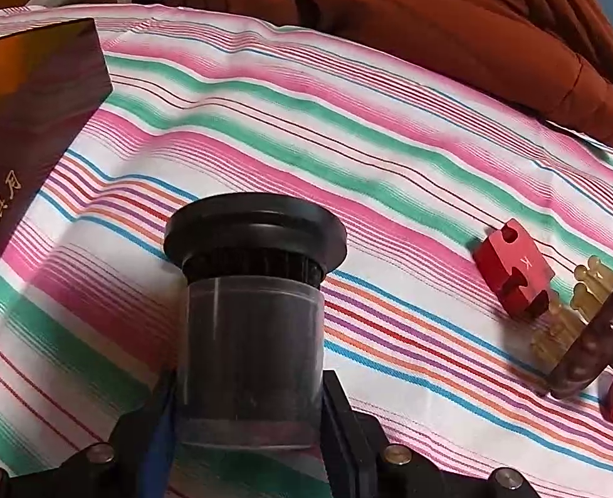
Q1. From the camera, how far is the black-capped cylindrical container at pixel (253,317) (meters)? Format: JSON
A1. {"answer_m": 0.095}

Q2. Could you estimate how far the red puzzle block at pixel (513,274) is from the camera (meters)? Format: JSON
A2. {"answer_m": 0.157}

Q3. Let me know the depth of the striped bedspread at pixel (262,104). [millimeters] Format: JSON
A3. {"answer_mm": 216}

